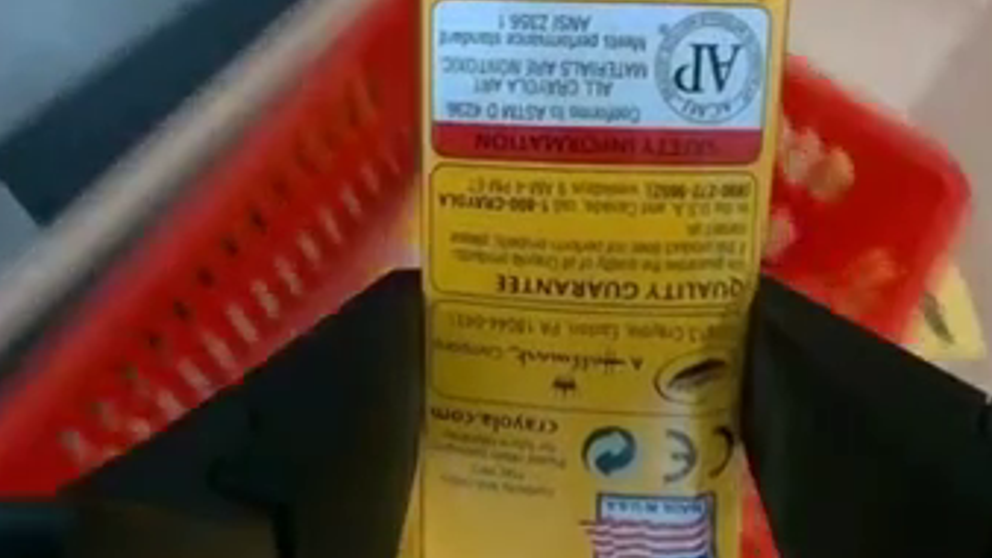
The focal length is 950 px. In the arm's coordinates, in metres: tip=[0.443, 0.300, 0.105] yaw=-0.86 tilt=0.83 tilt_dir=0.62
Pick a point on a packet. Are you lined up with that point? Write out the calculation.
Packet: pixel (608, 113)
Where the gripper would land if it went straight down: (574, 313)
Error right in the image ≈ -0.002 m
Error up in the image ≈ 0.012 m
Image right, in the arm's axes = (cos(yaw), sin(yaw)) = (cos(-0.86), sin(-0.86)) = (0.652, -0.758)
Image up, in the arm's axes = (-sin(yaw), cos(yaw)) = (0.758, 0.652)
Move = error right × image right + error up × image up = -0.002 × (0.652, -0.758) + 0.012 × (0.758, 0.652) = (0.008, 0.009) m
New position = tip + move = (0.443, 0.300) + (0.008, 0.009) = (0.451, 0.309) m
Length of the move = √(0.008² + 0.009²) = 0.012 m
Lined up (within 0.02 m)? 0.012 < 0.02, so yes
